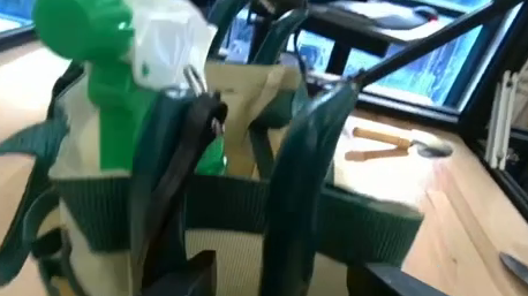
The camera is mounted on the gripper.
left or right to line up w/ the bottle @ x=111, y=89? Left, that's it.
